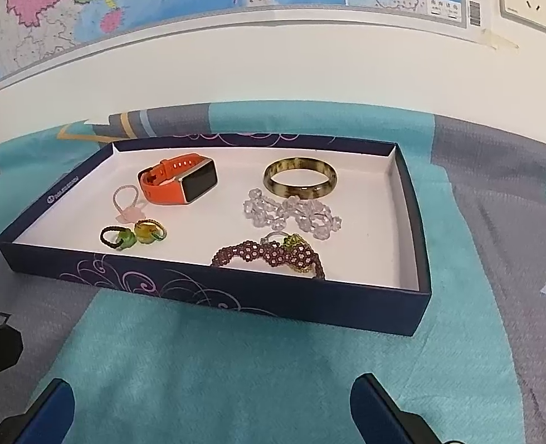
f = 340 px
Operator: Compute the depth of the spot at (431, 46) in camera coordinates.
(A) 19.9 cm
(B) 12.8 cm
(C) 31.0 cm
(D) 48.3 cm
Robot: C
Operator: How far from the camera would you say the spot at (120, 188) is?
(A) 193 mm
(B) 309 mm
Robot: B
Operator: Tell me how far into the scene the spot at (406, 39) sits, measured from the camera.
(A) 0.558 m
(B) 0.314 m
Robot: B
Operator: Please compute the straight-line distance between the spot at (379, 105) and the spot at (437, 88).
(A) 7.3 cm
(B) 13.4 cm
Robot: A
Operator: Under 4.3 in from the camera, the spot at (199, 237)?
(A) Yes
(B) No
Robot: B
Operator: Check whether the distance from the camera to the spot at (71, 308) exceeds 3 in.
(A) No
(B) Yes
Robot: B
